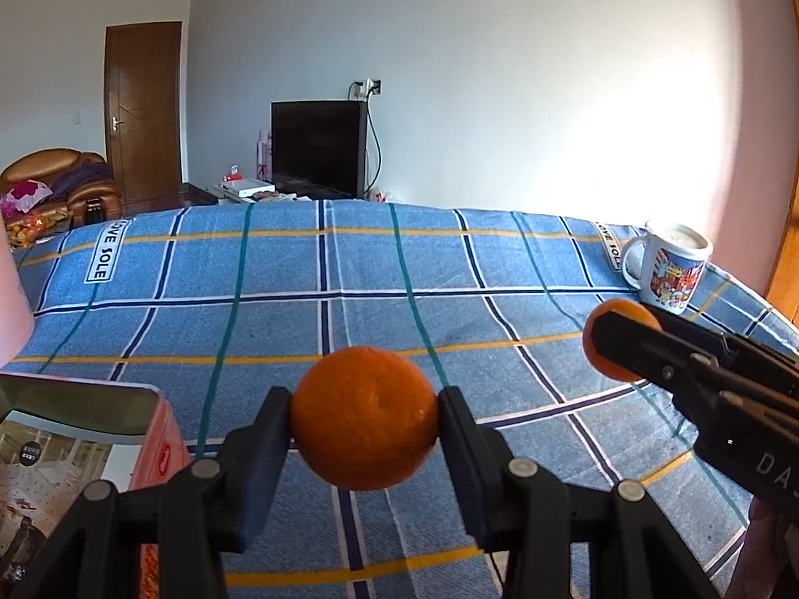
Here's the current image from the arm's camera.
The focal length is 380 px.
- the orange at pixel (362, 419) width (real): 0.043 m
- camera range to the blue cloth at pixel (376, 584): 0.127 m
